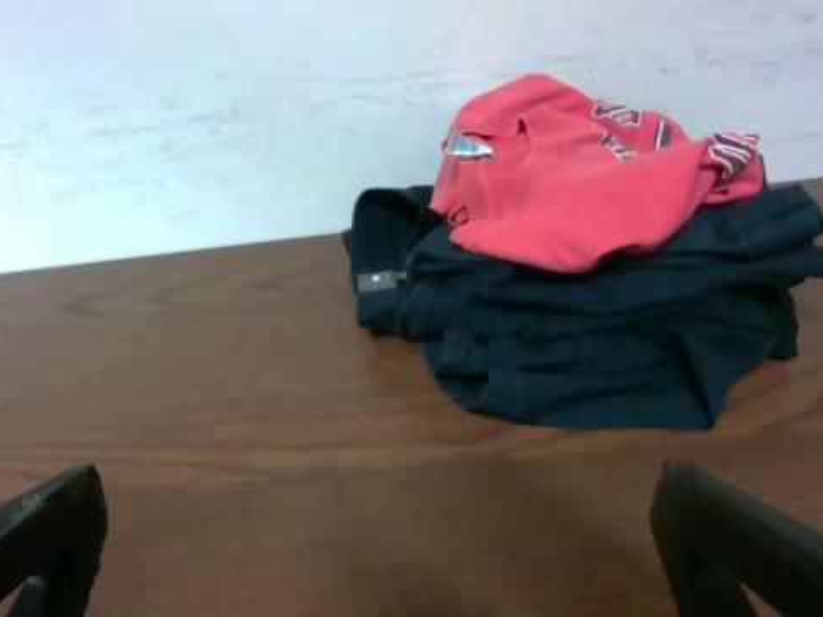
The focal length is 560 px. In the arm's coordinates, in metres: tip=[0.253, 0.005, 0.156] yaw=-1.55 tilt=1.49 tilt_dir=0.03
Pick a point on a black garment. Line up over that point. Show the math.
Black garment: pixel (616, 345)
Going straight down, the gripper lands: below the image
Gap right in the image ~ 0.133 m
Gap up in the image ~ 0.229 m
Image right, in the arm's axes = (cos(yaw), sin(yaw)) = (cos(-1.55), sin(-1.55)) = (0.021, -1.000)
Image up, in the arm's axes = (-sin(yaw), cos(yaw)) = (1.000, 0.021)
Move = gap right * image right + gap up * image up = 0.133 * (0.021, -1.000) + 0.229 * (1.000, 0.021) = (0.232, -0.128) m
Goal = tip + move = (0.253, 0.005) + (0.232, -0.128) = (0.485, -0.123) m
Distance to move = sqrt(0.232**2 + (-0.128)**2) = 0.265 m
Lined up already (within 0.02 m)? 0.265 >= 0.02, so no
